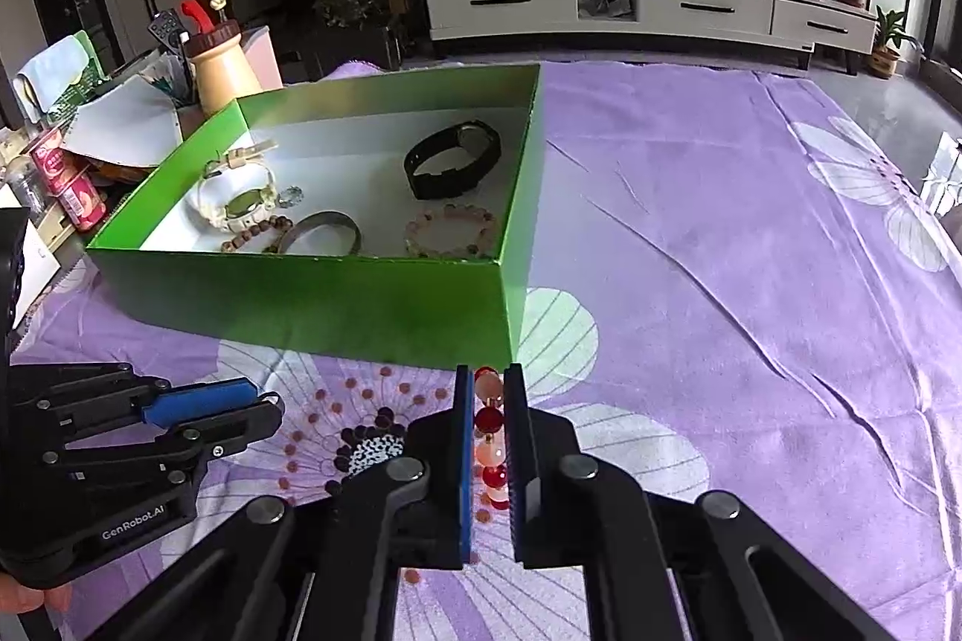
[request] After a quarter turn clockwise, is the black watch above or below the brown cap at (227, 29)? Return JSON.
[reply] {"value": "below"}
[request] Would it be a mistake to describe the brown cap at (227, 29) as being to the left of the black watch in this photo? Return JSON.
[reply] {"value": "no"}
